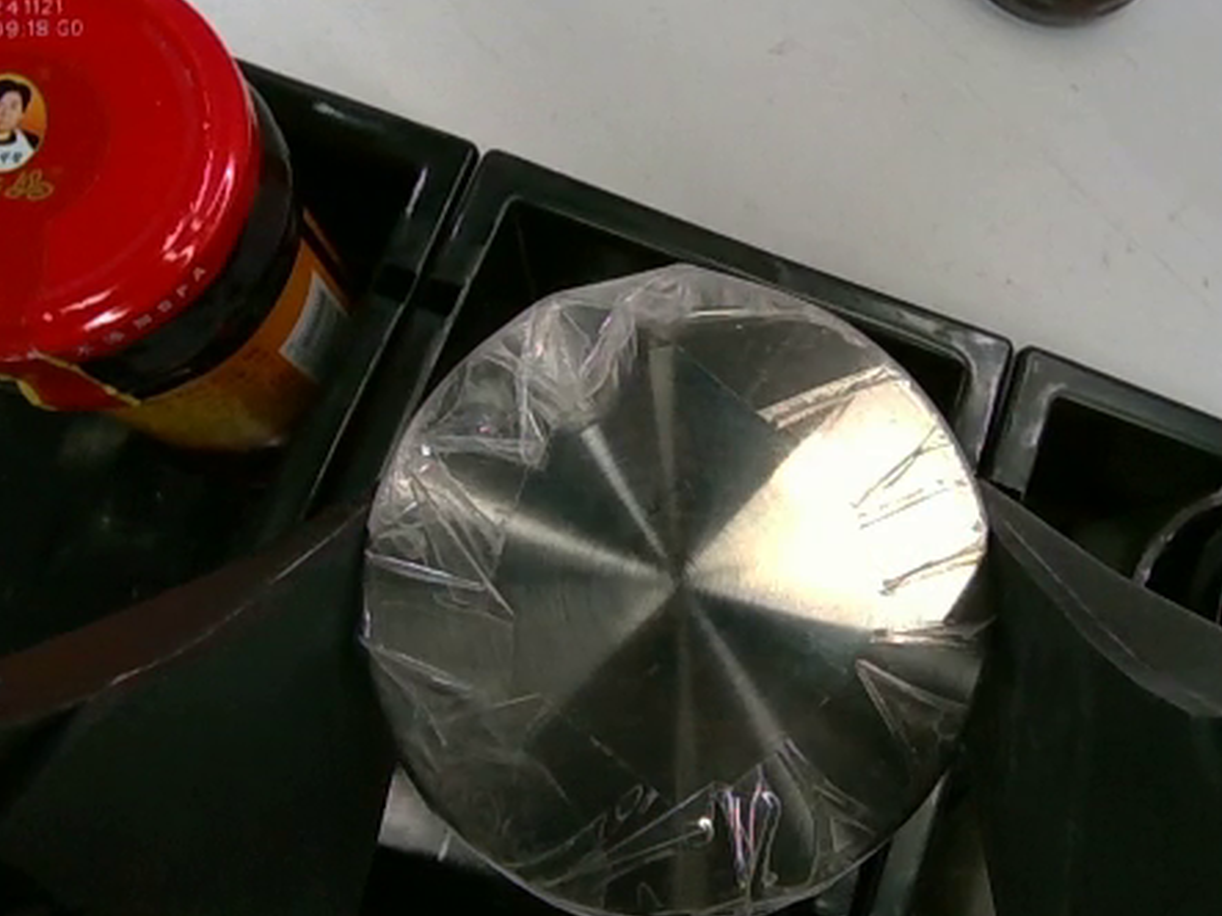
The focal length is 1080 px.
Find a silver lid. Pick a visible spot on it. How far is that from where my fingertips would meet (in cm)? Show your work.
Where the fingertips would meet: at (688, 504), depth ≈ 14.9 cm
Silver lid: at (674, 622), depth ≈ 10.9 cm
Forward = object depth − fingertip depth = 10.9 − 14.9 = -4.0 cm
Right of the fingertips ≈ 0.0 cm
Down from the fingertips ≈ 0.7 cm
Distance = √(forward² + right² + down²) = √((-4.0)² + 0.0² + 0.7²) = 4.1 cm
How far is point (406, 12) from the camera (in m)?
0.317
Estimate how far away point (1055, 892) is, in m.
0.100
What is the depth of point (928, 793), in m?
0.111
